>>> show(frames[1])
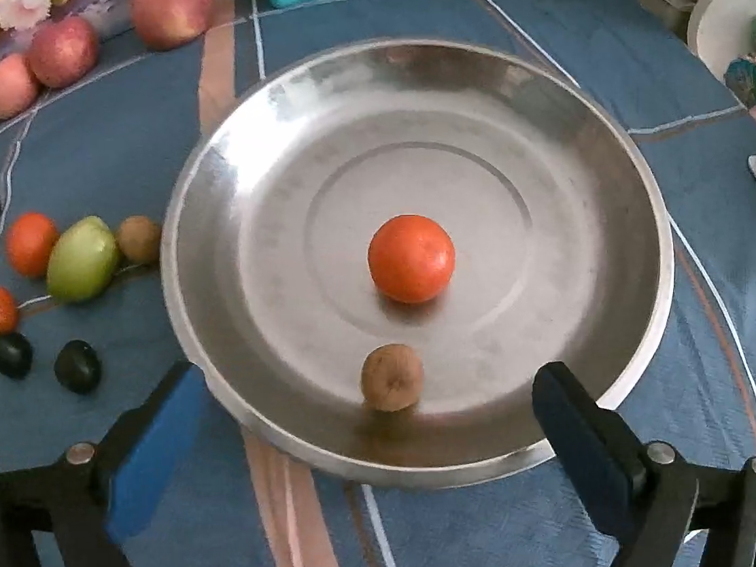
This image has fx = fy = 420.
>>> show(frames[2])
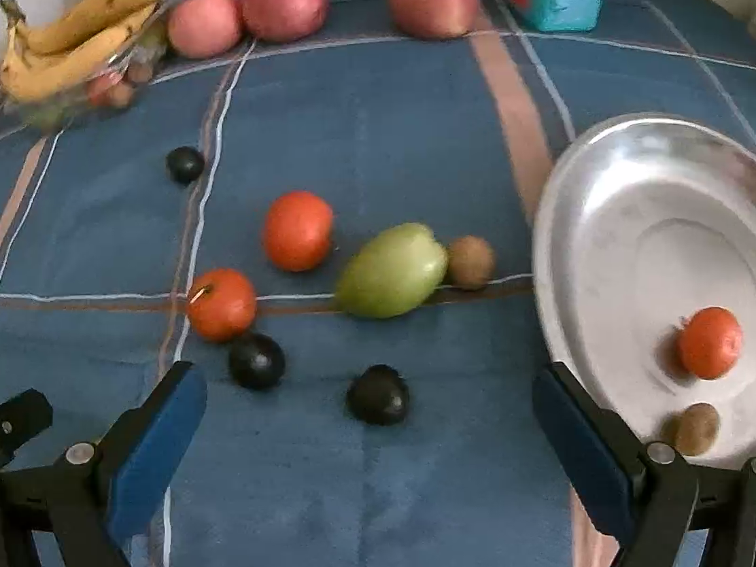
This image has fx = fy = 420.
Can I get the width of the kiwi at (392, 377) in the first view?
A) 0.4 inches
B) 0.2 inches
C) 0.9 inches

C)

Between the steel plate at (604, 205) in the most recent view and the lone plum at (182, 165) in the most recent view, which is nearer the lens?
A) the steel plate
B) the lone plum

A)

